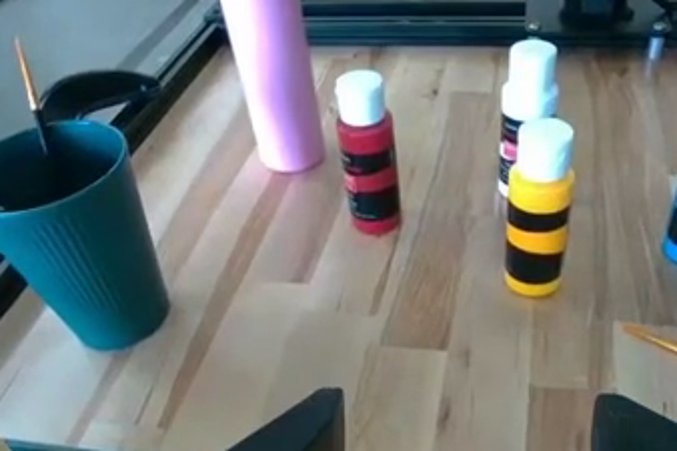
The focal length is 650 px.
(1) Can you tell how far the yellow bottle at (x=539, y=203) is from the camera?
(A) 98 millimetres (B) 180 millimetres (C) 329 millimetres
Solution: (C)
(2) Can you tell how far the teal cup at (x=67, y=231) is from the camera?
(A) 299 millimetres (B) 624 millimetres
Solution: (A)
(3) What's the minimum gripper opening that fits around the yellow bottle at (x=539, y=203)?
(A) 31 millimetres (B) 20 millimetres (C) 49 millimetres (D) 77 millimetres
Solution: (A)
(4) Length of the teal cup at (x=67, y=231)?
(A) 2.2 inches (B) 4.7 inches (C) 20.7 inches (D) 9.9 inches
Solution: (B)
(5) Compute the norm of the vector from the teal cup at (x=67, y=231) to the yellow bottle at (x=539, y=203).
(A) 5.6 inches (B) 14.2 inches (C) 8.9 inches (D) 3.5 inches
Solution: (C)
